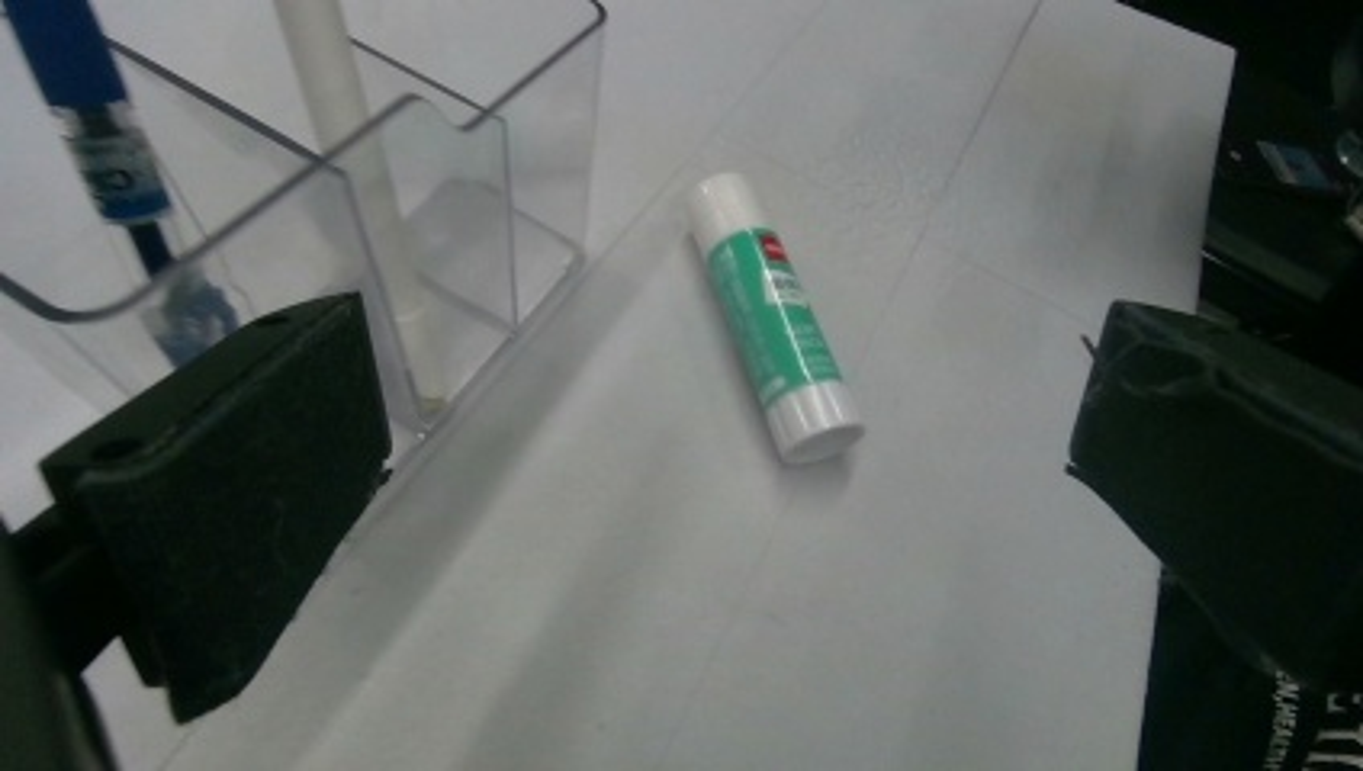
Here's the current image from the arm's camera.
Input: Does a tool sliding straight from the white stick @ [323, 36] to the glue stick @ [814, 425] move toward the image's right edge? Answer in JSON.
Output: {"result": "yes"}
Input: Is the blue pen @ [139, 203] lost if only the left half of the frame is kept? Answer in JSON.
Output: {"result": "no"}
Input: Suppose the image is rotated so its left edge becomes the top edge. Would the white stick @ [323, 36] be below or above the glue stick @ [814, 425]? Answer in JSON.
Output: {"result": "above"}
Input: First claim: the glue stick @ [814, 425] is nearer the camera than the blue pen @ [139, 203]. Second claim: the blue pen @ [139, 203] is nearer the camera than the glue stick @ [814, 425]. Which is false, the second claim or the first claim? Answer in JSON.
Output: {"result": "the first claim"}
